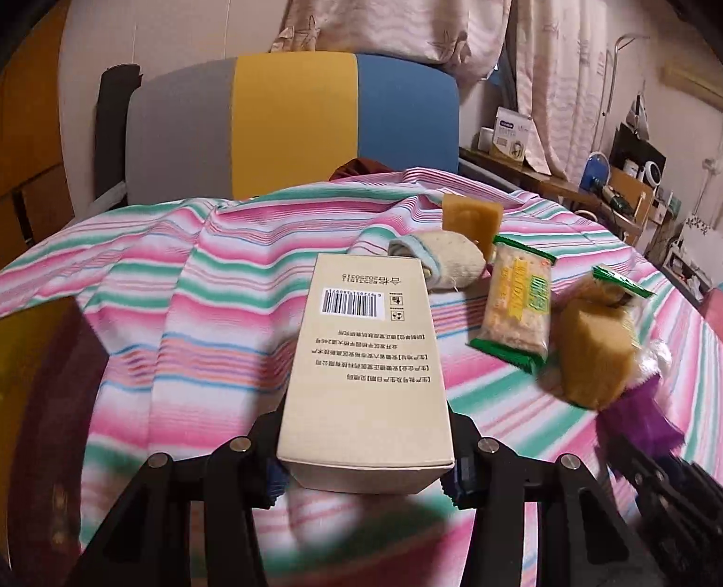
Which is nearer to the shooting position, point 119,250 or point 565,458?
point 565,458

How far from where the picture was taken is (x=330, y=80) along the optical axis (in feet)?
2.249

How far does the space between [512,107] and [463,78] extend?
1.063 feet

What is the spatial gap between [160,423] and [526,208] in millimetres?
750

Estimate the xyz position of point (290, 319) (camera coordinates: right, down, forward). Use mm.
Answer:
(-48, 17, 190)

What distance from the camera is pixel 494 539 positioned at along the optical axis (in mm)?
38

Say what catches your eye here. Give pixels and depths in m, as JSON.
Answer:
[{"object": "beige carton", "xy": [364, 365], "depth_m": 0.090}, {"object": "striped cloth", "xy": [176, 313], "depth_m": 0.160}]

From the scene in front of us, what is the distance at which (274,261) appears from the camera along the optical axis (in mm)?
257

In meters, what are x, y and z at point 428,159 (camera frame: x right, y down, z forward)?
(0.221, -0.446, 0.870)

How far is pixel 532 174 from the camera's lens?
0.863m

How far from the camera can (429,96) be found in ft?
2.571

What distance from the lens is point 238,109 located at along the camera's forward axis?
25.60 inches

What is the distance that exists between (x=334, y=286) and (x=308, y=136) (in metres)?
0.786

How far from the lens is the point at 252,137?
0.698m

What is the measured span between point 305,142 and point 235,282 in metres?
0.683

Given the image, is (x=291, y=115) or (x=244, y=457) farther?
(x=291, y=115)

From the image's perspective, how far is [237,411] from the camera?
5.18 inches

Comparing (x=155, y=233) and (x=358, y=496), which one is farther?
(x=155, y=233)
